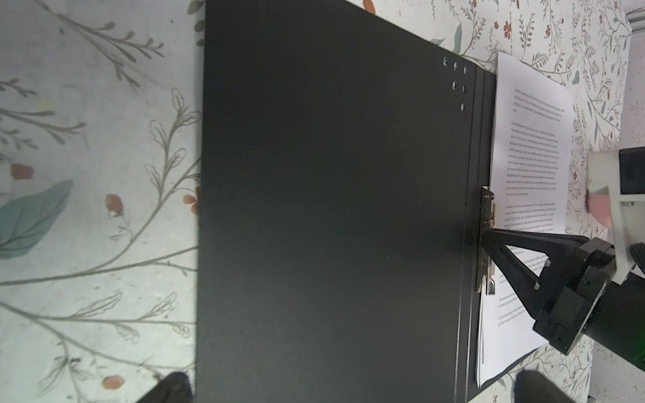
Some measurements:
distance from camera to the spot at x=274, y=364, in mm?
200 mm.
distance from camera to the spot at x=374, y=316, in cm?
24.3 cm.
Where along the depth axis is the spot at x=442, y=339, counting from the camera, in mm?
294 mm.
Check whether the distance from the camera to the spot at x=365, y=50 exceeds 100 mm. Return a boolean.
True
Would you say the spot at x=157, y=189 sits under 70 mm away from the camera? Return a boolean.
False
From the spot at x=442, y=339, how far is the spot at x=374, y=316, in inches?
3.7 in.
